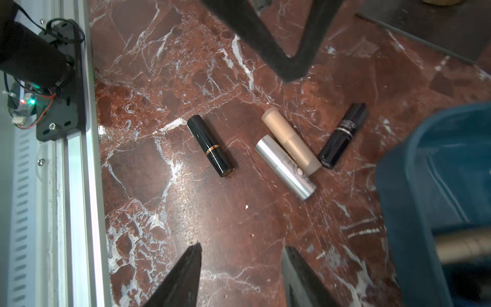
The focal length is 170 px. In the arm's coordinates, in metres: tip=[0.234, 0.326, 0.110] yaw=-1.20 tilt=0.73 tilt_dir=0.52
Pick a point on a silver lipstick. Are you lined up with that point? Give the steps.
Silver lipstick: at (270, 150)
Where the gripper would land if lowered straight down: (252, 228)
Gap right in the image ≈ 0.022 m
Gap up in the image ≈ 0.077 m
Image right, in the arm's axes = (cos(yaw), sin(yaw)) = (cos(-1.20), sin(-1.20)) = (0.362, -0.932)
Image up, in the arm's axes = (-sin(yaw), cos(yaw)) = (0.932, 0.362)
Move = gap right * image right + gap up * image up = 0.022 * (0.362, -0.932) + 0.077 * (0.932, 0.362) = (0.080, 0.007) m
Goal = tip + move = (0.234, 0.326) + (0.080, 0.007) = (0.314, 0.333) m
Length of the move = sqrt(0.080^2 + 0.007^2) = 0.080 m
Lined up (within 0.02 m)? 0.080 >= 0.02, so no
